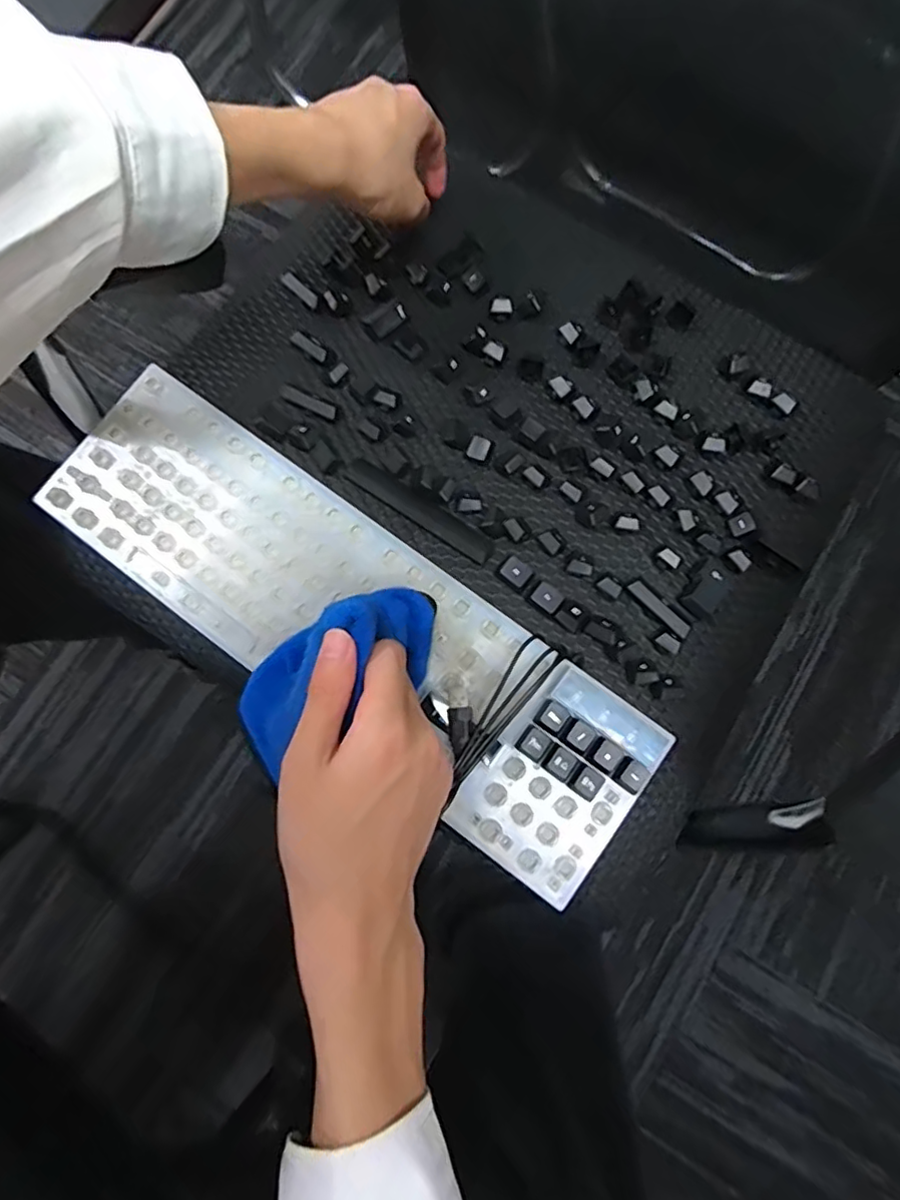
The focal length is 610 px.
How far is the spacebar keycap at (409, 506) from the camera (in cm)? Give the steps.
Edge pixels: (349, 464), (490, 556)
True size ≈ 11.5 cm
Apparent size = √((490 - 349)² + (556 - 464)²) = 168 px
Depth = focal length · true size / apparent size = 610 · 11.5 / 168 = 41.8 cm
